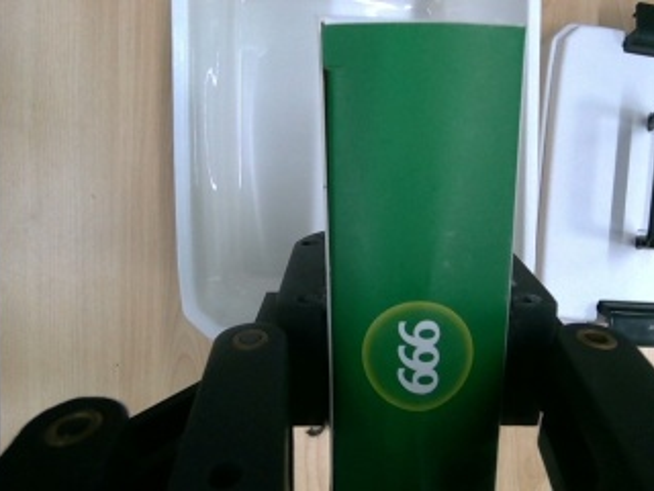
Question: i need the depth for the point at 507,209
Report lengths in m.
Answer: 0.065

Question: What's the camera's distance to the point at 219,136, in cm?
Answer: 32.8

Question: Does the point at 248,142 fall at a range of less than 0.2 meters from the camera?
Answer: Nope

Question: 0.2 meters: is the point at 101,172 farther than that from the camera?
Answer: Yep

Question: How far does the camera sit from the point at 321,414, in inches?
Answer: 3.2

